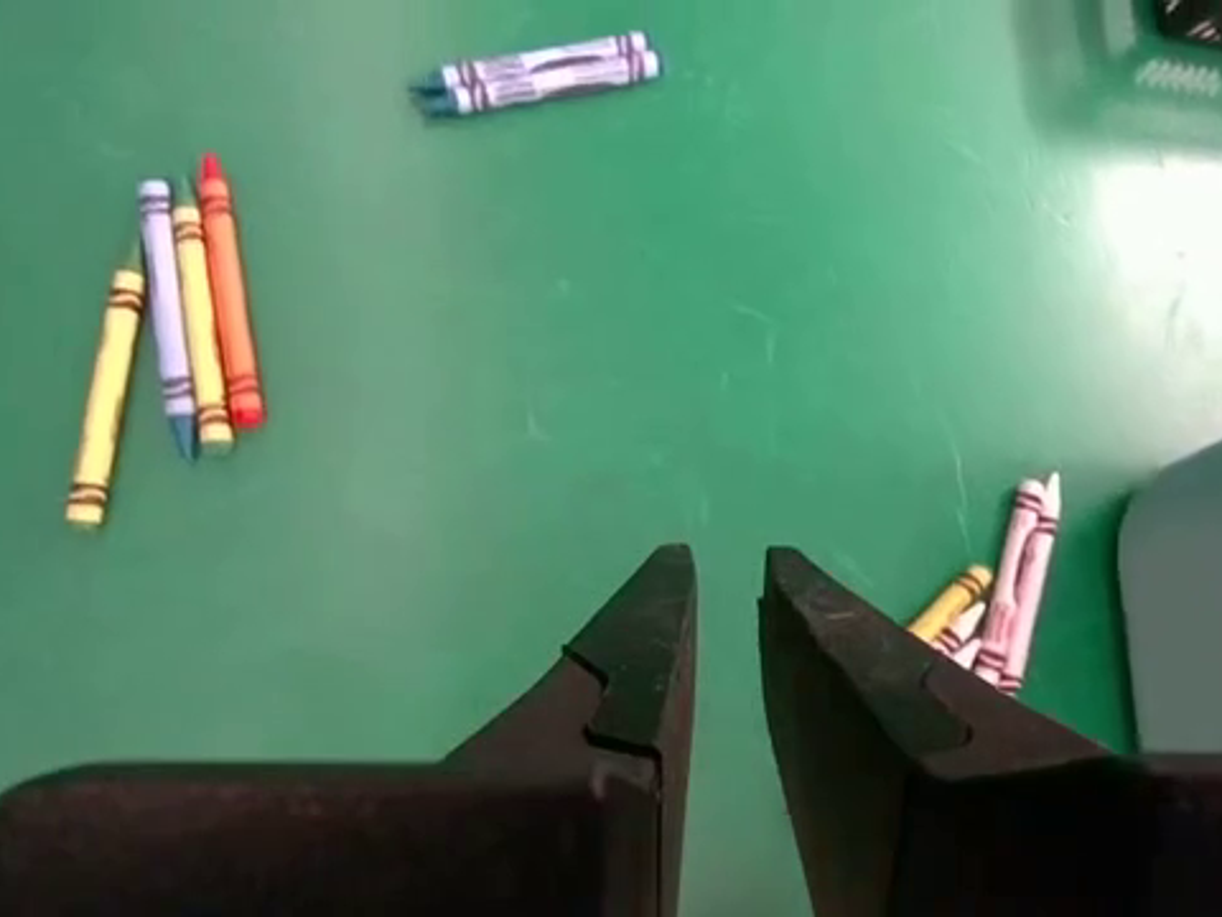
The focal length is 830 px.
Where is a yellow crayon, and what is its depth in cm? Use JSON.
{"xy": [123, 314], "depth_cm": 24.9}
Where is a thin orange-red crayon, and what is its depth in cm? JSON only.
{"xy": [243, 380], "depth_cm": 25.2}
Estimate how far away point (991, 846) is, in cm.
5.1
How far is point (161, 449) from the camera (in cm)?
25.0
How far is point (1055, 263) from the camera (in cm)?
34.1
